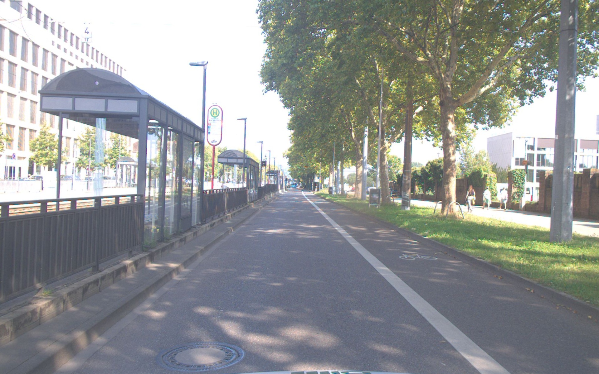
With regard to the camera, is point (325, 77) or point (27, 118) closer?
point (325, 77)

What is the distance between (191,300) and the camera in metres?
6.66

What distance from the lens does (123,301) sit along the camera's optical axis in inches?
235

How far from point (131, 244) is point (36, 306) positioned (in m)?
3.05

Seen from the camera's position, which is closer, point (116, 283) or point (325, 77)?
point (116, 283)

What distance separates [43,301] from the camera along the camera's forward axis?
4.99 m

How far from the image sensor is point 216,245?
12.3 m

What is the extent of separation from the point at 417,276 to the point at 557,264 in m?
2.79

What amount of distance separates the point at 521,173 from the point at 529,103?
30.7ft

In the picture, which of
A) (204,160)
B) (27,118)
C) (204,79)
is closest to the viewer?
(204,160)

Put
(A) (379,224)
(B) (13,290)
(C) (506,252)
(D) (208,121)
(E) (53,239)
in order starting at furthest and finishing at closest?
(A) (379,224) > (D) (208,121) > (C) (506,252) > (E) (53,239) > (B) (13,290)

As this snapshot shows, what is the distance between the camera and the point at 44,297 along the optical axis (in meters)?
5.07

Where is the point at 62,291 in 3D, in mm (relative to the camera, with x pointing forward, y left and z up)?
(5397, 2589, -1104)

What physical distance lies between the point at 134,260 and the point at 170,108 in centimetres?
436

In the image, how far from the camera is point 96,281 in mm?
6118

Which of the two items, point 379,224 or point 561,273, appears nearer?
point 561,273

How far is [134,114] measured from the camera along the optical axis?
8579 millimetres

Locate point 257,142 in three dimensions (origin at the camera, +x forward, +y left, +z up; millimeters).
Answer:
(43286, 4041, 3383)

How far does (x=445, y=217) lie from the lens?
71.0 feet

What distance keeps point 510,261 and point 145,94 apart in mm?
7211

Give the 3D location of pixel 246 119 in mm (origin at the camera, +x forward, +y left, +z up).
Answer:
(28142, 3241, 3435)

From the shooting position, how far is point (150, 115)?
874 centimetres

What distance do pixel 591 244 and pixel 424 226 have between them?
495 cm
